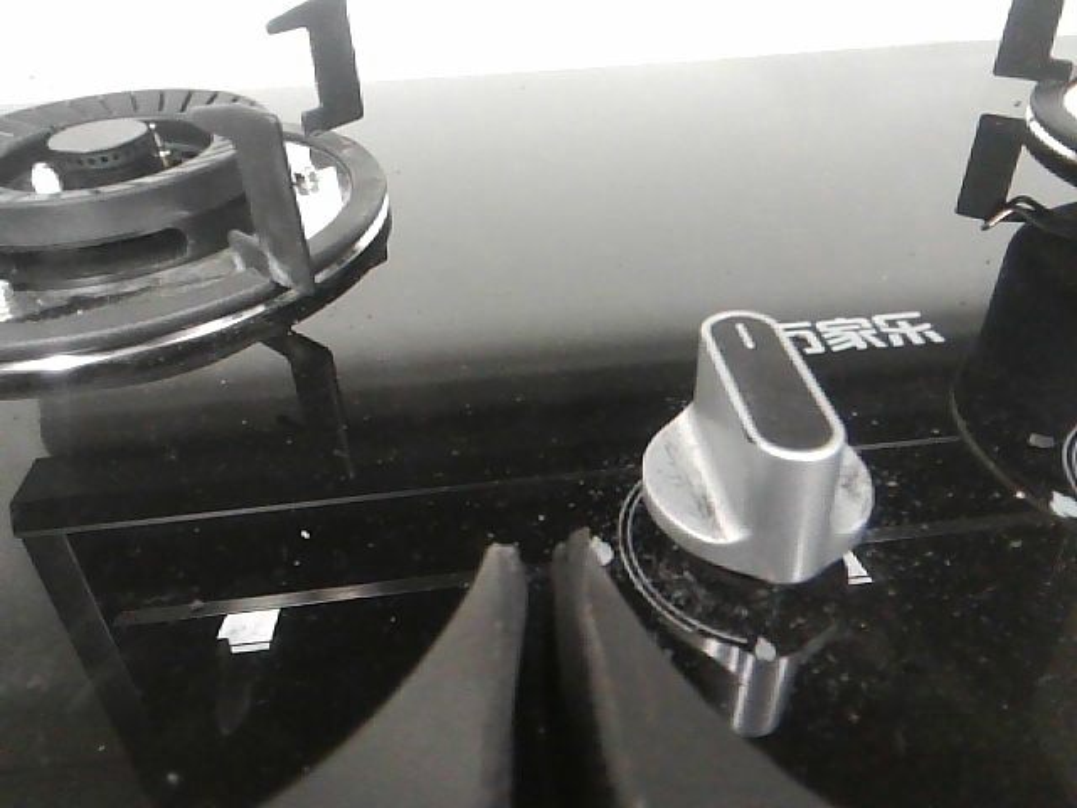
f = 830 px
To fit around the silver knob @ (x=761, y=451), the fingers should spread 1.5 inches.
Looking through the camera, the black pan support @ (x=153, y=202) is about 10.8 inches away.
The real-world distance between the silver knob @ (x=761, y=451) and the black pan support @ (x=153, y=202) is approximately 8.9 inches.
